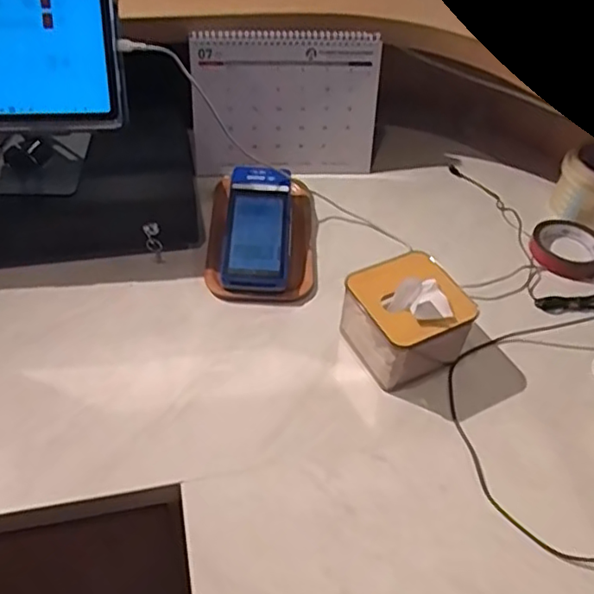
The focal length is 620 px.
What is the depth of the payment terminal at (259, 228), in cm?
80.0
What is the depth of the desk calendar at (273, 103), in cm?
87.8
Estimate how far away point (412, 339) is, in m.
0.633
